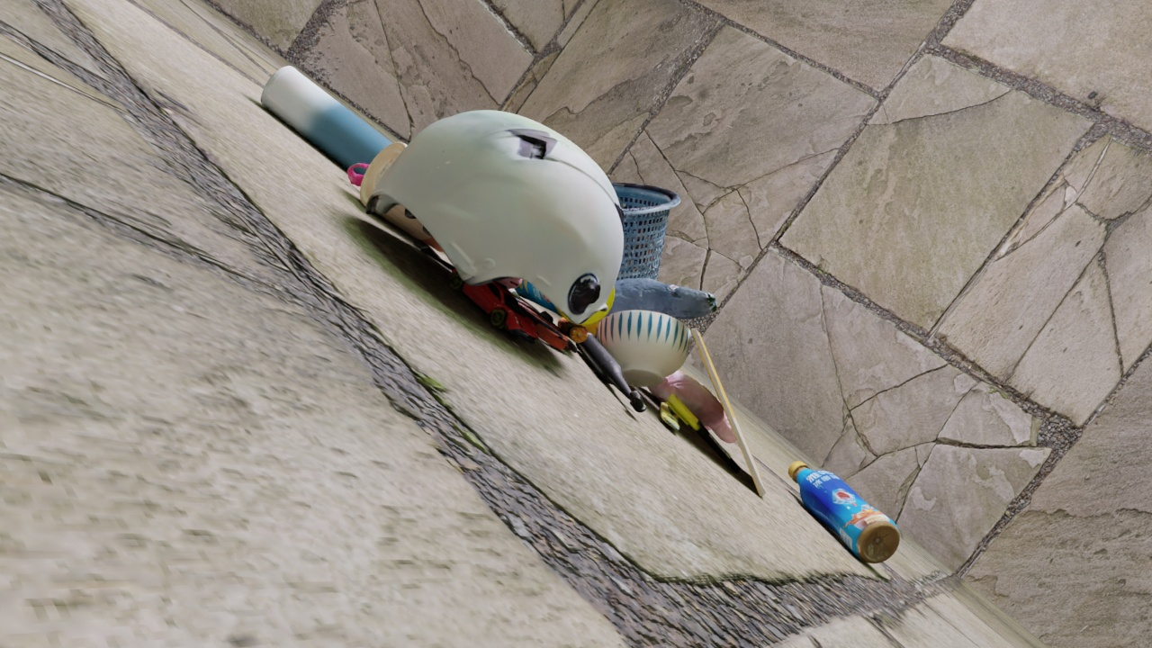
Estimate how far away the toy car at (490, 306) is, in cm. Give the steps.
Edge pixels: (455, 271), (530, 340)
True size across the view ≈ 9.4 cm
Size in the image = √((530 - 455)² + (340 - 271)²) = 102 px
Focal length ≈ 830 px
Distance from the camera = focal length × true size / size in the image = 830 × 9.4 / 102 = 76.5 cm
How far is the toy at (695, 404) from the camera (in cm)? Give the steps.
Edge pixels: (652, 386), (735, 441)
True size across the view ≈ 13.5 cm
Size in the image = √((735 - 652)² + (441 - 386)²) = 100 px
Distance from the camera = focal length × true size / size in the image = 830 × 13.5 / 100 = 112.0 cm
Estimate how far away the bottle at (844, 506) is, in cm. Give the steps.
Edge pixels: (790, 465), (893, 554)
True size across the view ≈ 18.9 cm
Size in the image = √((893 - 790)² + (554 - 465)²) = 136 px
Distance from the camera = focal length × true size / size in the image = 830 × 18.9 / 136 = 115.3 cm
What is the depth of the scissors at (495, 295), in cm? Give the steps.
Edge pixels: (420, 249), (575, 348)
True size across the view ≈ 19.3 cm
Size in the image = √((575 - 420)² + (348 - 249)²) = 184 px
Distance from the camera = focal length × true size / size in the image = 830 × 19.3 / 184 = 87.1 cm
